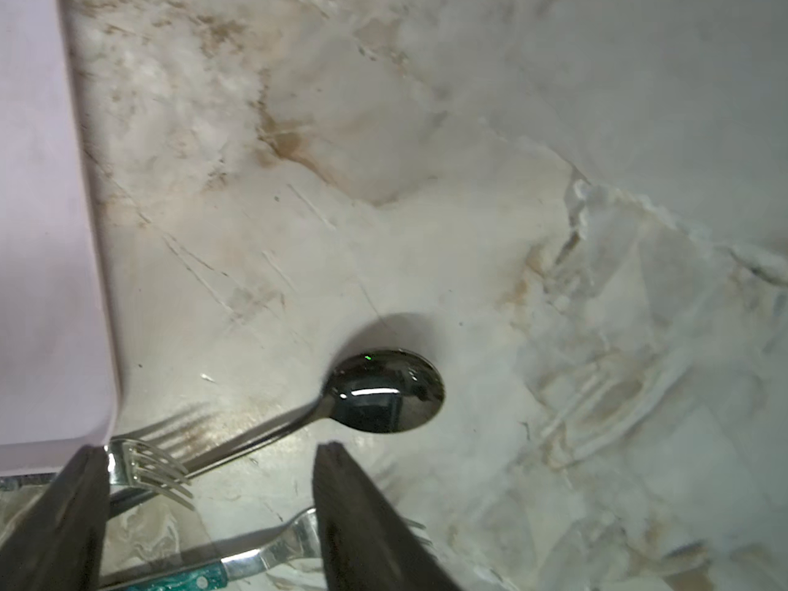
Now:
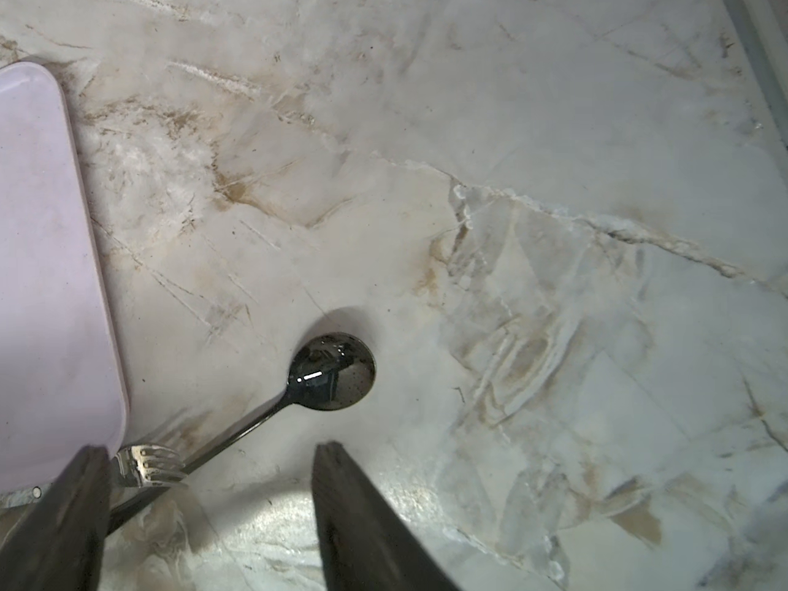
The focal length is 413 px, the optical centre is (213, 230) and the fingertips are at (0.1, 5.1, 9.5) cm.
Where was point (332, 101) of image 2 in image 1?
[437, 37]
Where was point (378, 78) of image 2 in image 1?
[505, 14]
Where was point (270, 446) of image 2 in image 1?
[290, 461]
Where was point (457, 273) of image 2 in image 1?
[554, 291]
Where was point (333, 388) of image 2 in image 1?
[395, 415]
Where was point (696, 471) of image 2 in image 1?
[770, 543]
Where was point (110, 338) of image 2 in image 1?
[102, 309]
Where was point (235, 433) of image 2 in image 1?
[251, 441]
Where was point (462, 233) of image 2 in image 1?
[572, 242]
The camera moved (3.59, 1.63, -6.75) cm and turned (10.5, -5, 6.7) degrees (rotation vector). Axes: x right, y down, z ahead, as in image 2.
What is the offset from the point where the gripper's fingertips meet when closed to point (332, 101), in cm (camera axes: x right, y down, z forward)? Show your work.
Match in image 1: (437, 37)
Lens distortion: small
With the camera's turn undone = (437, 37) rotated by (-10.5, 5, -6.7) degrees = (448, 90)
Shift in x = 448 - 332 = 116 px
Pixels from centre = 448 - 213 = 235 px
Depth = (focal length × move right - pixels from centre × move ahead) / shift = (413 × 3.59 - 235 × (-6.75)) / 116 = (1482.67 - (-1586.25)) / 116 = 3068.92 / 116 = 26.5 cm
Right of the camera ≈ 7.7 cm
Down from the camera ≈ -7.7 cm
Offset = (right, down, depth) - fingertips = (7.7, -7.7, 26.5) - (0.1, 5.1, 9.5) = (7.6, -12.8, 17.0) cm
Between the fingers? no
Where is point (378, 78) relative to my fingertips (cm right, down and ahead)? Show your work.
Match in image 1: (505, 14)
Lens distortion: small
With the camera's turn undone = (505, 14) rotated by (-10.5, 5, -6.7) degrees = (512, 60)
Shift in x = 512 - 378 = 134 px
Pixels from centre = 512 - 213 = 299 px
Depth = (focal length × move right - pixels from centre × move ahead) / shift = (413 × 3.59 - 299 × (-6.75)) / 134 = (1482.67 - (-2018.25)) / 134 = 3500.92 / 134 = 26.1 cm
Right of the camera ≈ 10.4 cm
Down from the camera ≈ -9.0 cm
Offset = (right, down, depth) - fingertips = (10.4, -9.0, 26.1) - (0.1, 5.1, 9.5) = (10.3, -14.1, 16.6) cm
Between the fingers? no
